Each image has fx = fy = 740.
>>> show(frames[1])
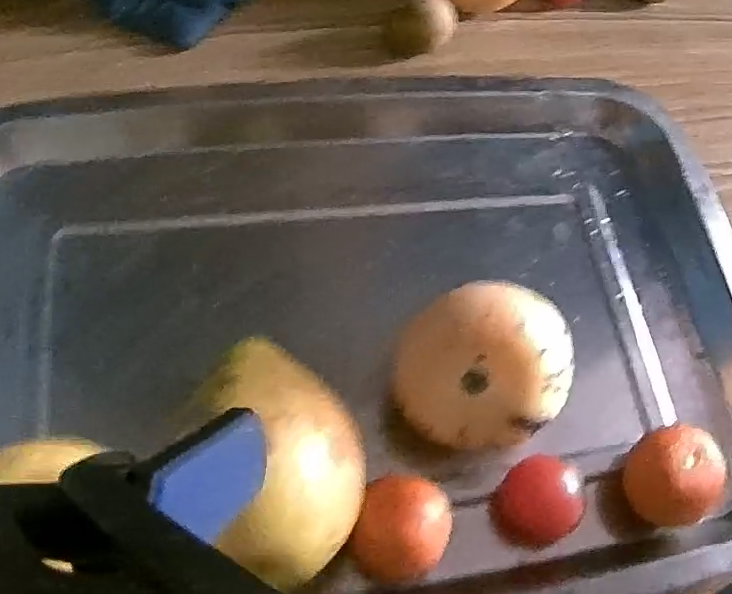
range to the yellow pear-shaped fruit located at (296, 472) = 17.3 centimetres.
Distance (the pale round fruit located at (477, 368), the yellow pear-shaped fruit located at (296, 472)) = 5.9 centimetres.
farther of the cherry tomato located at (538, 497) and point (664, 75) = Point (664, 75).
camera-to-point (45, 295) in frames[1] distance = 24.5 centimetres.
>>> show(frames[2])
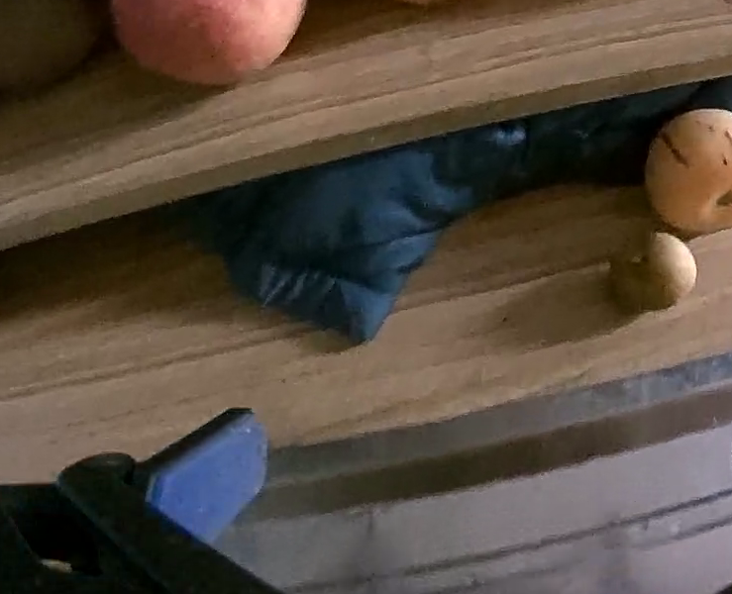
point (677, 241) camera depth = 23.2 centimetres.
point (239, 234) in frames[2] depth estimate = 26.2 centimetres.
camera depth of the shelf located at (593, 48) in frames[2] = 22.1 centimetres.
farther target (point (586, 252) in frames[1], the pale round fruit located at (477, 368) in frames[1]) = Point (586, 252) in frames[1].
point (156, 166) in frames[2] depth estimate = 22.7 centimetres.
